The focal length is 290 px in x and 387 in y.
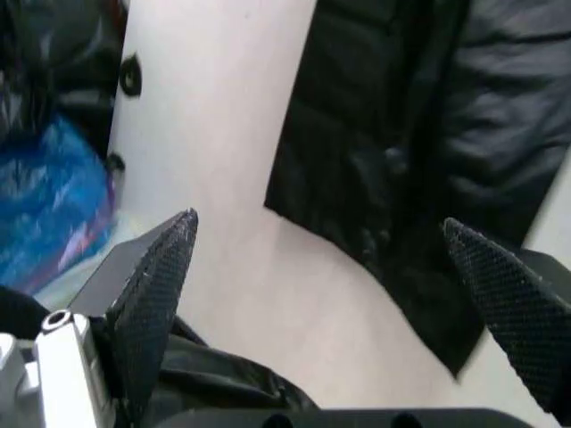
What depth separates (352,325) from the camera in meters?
0.428

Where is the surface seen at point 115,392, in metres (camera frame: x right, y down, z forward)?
(-0.041, 0.033, 0.071)

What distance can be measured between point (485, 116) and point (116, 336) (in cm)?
36.4

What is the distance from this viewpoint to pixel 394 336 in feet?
1.324

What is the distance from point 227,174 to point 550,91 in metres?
0.424

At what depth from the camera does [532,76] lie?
11.29 inches

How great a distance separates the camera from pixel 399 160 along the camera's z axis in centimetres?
36.5

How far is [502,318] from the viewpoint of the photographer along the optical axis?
92 millimetres

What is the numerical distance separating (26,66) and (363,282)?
548mm

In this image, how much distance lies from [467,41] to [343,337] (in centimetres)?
32.4

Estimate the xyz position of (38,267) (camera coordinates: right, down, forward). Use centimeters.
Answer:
(-34.7, 5.6, 41.3)

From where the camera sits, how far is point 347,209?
396mm

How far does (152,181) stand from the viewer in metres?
0.588

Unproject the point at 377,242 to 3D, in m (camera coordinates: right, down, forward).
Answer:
(0.126, 0.026, 0.382)

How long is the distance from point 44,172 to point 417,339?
58.7 centimetres

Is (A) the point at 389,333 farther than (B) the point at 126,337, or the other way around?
(A) the point at 389,333

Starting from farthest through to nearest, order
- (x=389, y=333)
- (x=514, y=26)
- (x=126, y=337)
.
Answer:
1. (x=389, y=333)
2. (x=514, y=26)
3. (x=126, y=337)

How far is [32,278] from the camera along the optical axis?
407 millimetres

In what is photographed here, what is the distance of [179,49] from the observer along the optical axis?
532 millimetres

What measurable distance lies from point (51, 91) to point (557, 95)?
2.228ft

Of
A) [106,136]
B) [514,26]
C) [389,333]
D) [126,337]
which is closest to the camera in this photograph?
[126,337]

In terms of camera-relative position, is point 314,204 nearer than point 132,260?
No

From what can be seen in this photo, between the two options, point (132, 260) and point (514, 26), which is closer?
point (132, 260)
